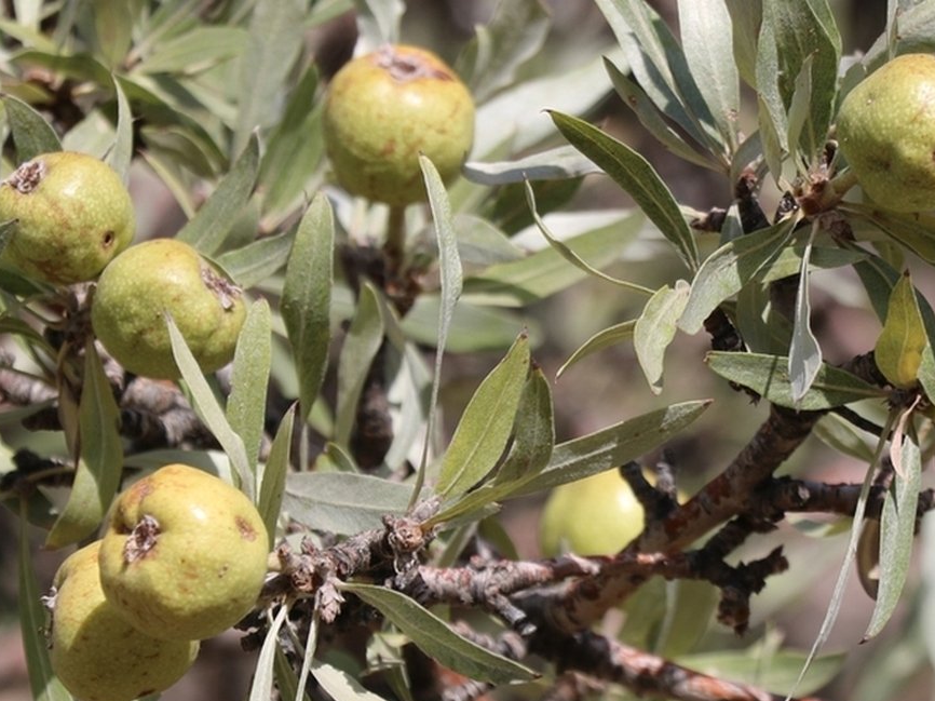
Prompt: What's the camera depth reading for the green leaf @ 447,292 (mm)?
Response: 318

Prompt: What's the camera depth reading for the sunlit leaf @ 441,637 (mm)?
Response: 323

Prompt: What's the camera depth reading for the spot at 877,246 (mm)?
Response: 341

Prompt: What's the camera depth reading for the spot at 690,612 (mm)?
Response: 440

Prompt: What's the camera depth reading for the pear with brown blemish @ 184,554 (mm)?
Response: 296

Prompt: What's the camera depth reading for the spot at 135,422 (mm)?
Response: 382

